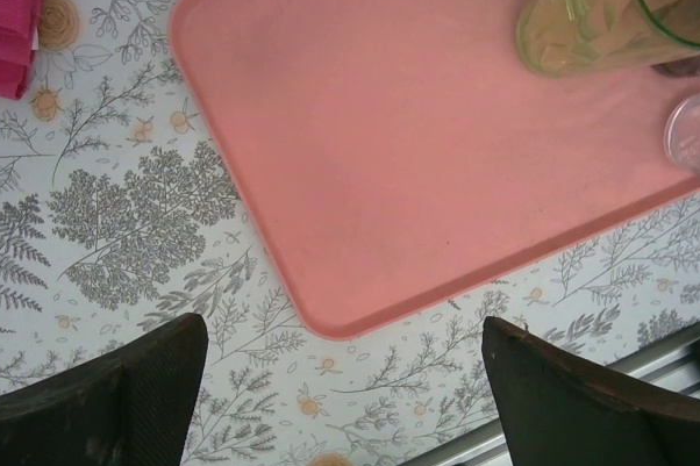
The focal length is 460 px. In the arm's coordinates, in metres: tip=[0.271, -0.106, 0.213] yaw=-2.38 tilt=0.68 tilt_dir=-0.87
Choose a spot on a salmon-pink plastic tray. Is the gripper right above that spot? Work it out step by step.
Salmon-pink plastic tray: pixel (406, 166)
Where the gripper would land: (332, 242)
Gap right in the picture ≈ 0.055 m
Gap up in the picture ≈ 0.056 m
Picture right, in the arm's axes = (cos(yaw), sin(yaw)) = (cos(-2.38), sin(-2.38)) = (-0.724, -0.690)
Picture up, in the arm's axes = (-sin(yaw), cos(yaw)) = (0.690, -0.724)
Move = gap right × picture right + gap up × picture up = 0.055 × (-0.724, -0.690) + 0.056 × (0.690, -0.724) = (-0.001, -0.078) m
New position = tip + move = (0.271, -0.106) + (-0.001, -0.078) = (0.270, -0.184) m
Distance to move = √((-0.001)² + (-0.078)²) = 0.078 m
Lined up (within 0.02 m)? 0.078 ≥ 0.02, so no
